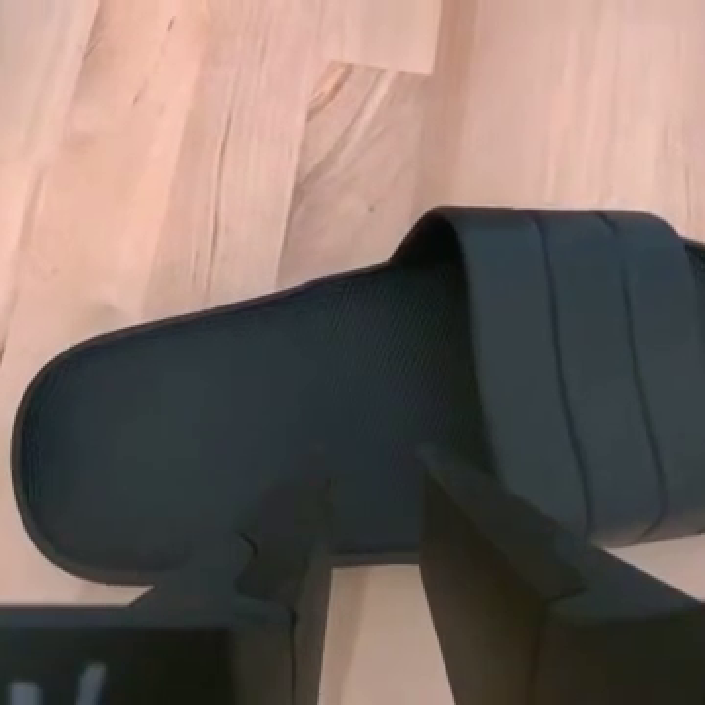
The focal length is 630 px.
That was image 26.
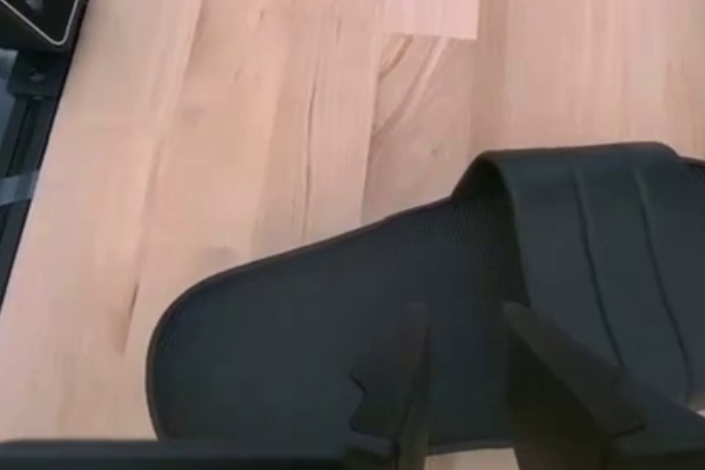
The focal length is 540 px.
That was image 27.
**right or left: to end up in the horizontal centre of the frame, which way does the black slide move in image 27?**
left

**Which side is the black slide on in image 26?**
right

